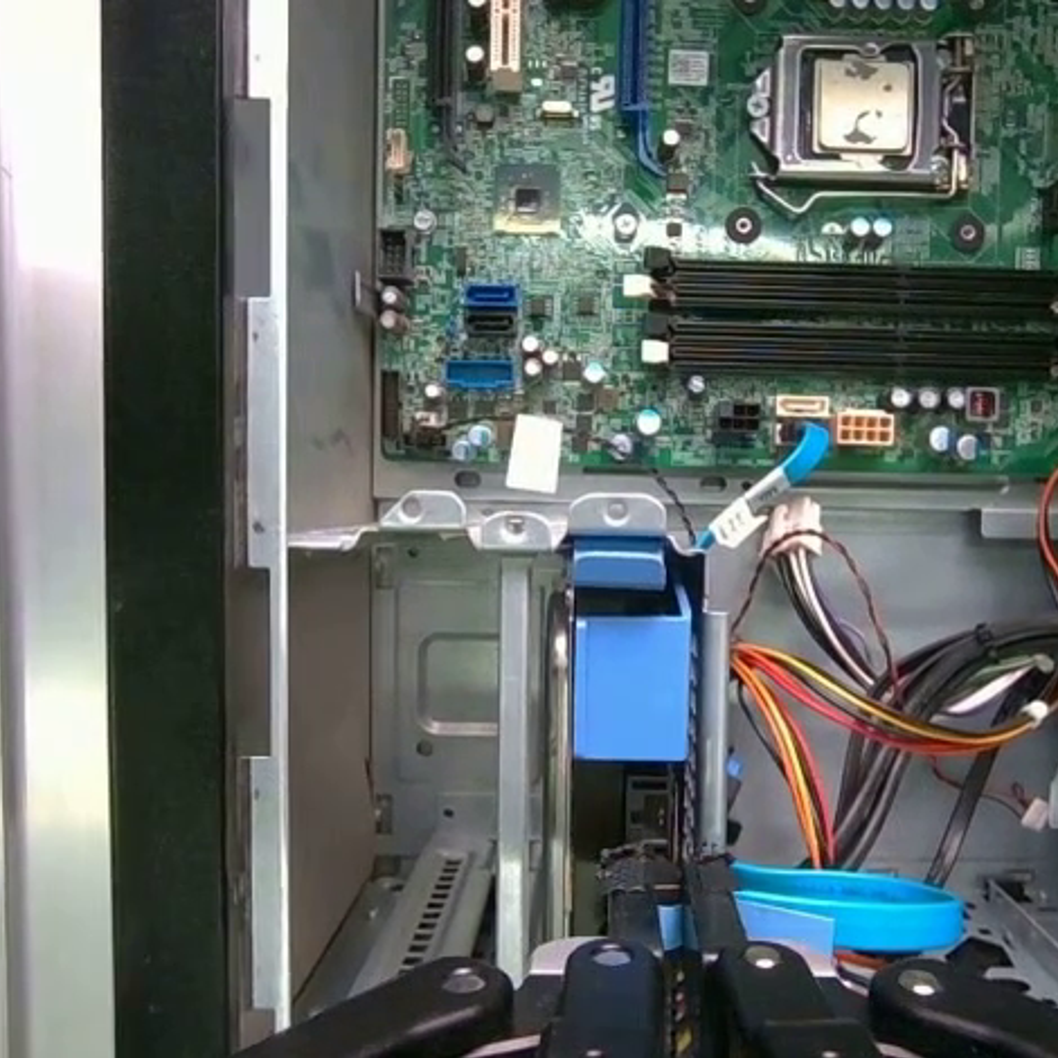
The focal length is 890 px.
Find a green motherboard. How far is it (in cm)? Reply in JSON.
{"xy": [660, 208], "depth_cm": 29.7}
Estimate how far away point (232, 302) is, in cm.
14.5
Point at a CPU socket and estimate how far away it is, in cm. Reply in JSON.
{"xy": [854, 113], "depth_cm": 29.1}
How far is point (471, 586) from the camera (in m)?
0.316
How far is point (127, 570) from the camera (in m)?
0.143
